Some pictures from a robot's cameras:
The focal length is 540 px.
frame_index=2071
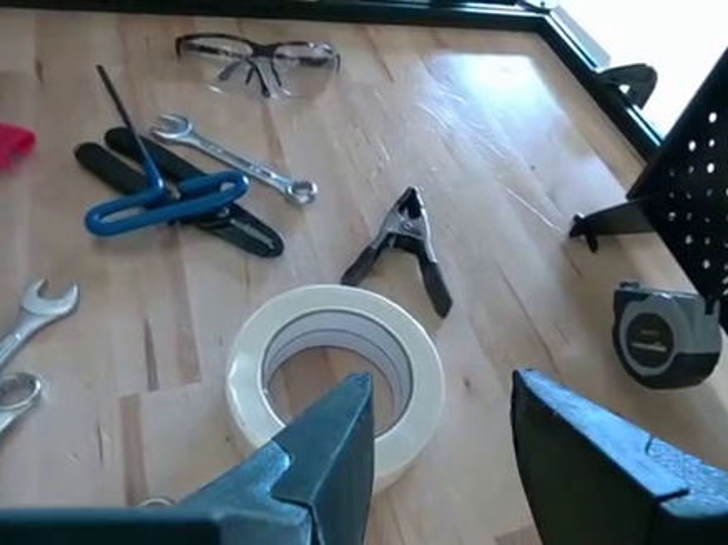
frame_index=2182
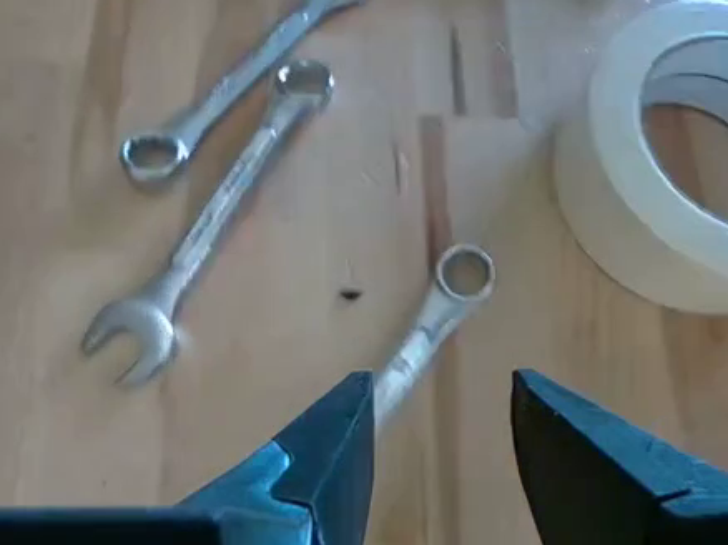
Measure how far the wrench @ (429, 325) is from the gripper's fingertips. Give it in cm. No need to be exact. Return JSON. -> {"answer_cm": 8}
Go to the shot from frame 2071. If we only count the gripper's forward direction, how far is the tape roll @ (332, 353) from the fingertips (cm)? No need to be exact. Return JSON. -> {"answer_cm": 20}
